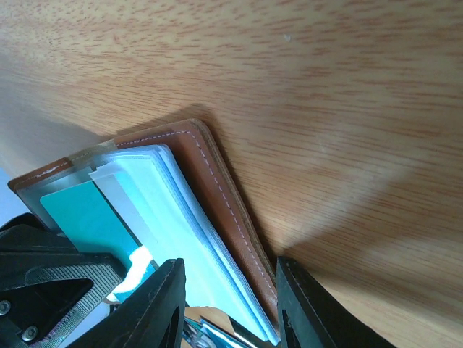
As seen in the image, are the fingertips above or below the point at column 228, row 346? In the image, the fingertips are above the point at column 228, row 346.
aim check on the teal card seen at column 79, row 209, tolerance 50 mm no
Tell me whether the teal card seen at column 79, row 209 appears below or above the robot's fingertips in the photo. The teal card seen at column 79, row 209 appears above the robot's fingertips in the photo.
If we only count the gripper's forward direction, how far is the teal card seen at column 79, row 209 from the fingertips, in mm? 39 mm from the fingertips.
